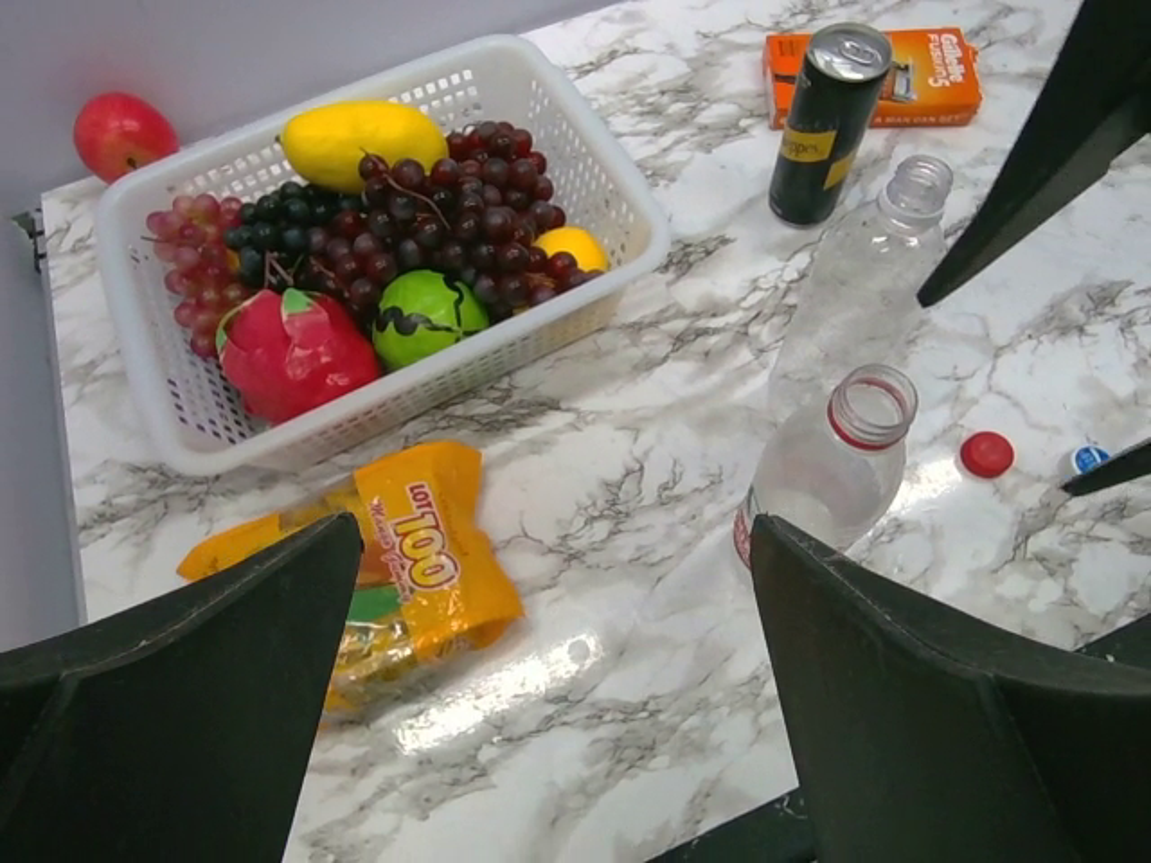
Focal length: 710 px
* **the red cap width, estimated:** 3.3 cm
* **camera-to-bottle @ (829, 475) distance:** 29.4 cm
